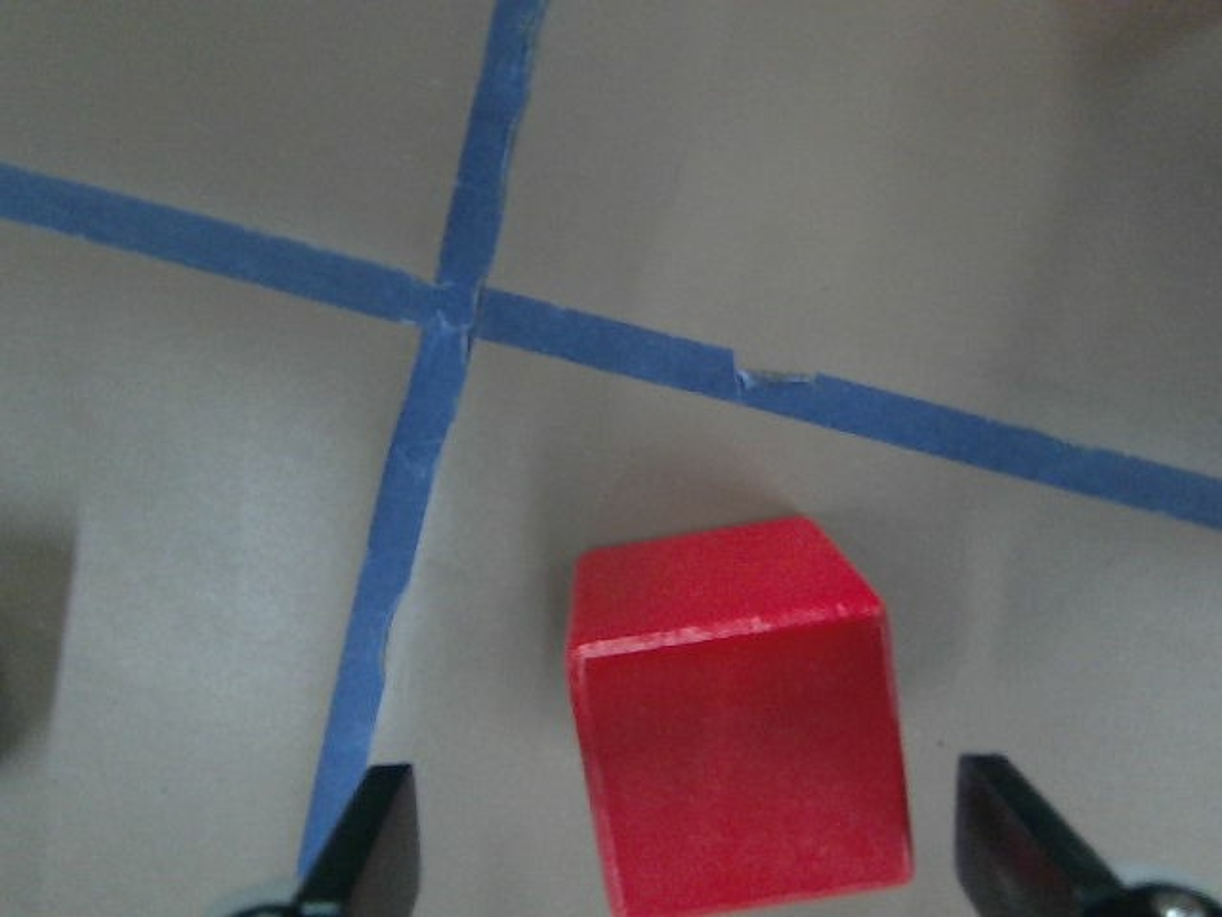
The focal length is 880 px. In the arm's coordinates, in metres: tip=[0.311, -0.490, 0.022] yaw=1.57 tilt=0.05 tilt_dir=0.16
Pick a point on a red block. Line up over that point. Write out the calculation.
Red block: pixel (732, 682)
Spot straight below the gripper: (682, 784)
Offset right in the picture: about 0.006 m
Offset up in the picture: about 0.029 m
Picture right, in the arm's axes = (cos(yaw), sin(yaw)) = (cos(1.57), sin(1.57)) = (0.001, 1.000)
Picture up, in the arm's axes = (-sin(yaw), cos(yaw)) = (-1.000, 0.001)
Move = offset right * picture right + offset up * picture up = 0.006 * (0.001, 1.000) + 0.029 * (-1.000, 0.001) = (-0.029, 0.006) m
Target = tip + move = (0.311, -0.490) + (-0.029, 0.006) = (0.282, -0.484) m
Length of the move = sqrt((-0.029)^2 + 0.006^2) = 0.030 m
Lined up before the move (within 0.02 m)? 0.030 >= 0.02, so no
